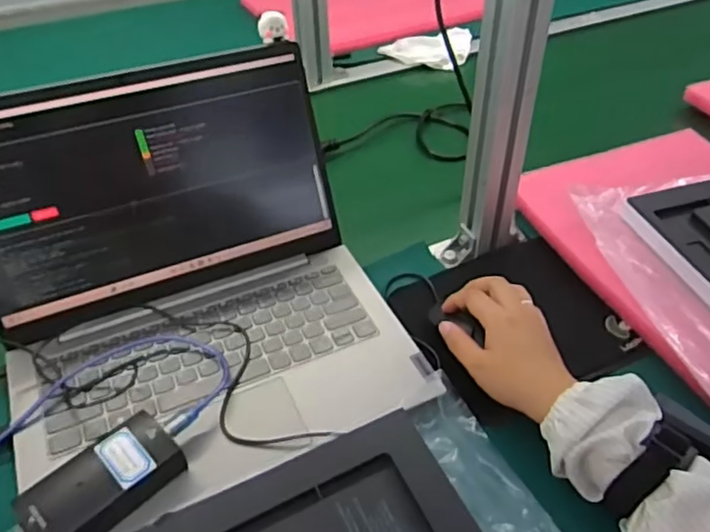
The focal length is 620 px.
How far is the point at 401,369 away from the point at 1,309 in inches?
13.75

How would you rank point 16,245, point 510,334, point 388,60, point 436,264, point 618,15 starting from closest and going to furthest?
point 510,334 → point 16,245 → point 436,264 → point 388,60 → point 618,15

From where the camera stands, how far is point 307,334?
57.7 cm

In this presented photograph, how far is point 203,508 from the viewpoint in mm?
443

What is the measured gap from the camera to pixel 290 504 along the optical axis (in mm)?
444

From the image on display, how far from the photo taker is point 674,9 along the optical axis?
1112mm

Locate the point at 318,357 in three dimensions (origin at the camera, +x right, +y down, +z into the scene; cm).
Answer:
(-3.1, 8.2, 55.8)

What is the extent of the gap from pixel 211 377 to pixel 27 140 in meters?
0.25

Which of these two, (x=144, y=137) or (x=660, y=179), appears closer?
(x=144, y=137)

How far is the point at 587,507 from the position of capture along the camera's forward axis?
0.45 meters

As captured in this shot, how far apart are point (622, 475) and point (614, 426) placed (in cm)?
3.5

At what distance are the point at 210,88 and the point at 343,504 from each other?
37.9 centimetres

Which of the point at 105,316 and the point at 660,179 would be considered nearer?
the point at 105,316

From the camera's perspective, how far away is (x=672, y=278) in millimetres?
588

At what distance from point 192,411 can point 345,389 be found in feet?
0.41

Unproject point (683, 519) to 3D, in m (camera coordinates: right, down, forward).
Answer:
(0.210, 0.163, 0.382)

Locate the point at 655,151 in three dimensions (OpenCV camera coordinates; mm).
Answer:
(367, -141, 741)

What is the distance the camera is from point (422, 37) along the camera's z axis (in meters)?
1.07

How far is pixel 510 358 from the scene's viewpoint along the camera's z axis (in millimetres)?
498

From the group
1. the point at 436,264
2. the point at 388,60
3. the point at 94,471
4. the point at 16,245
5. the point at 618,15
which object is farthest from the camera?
the point at 618,15

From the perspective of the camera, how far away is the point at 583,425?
0.44m

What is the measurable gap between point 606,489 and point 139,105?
49.2 cm
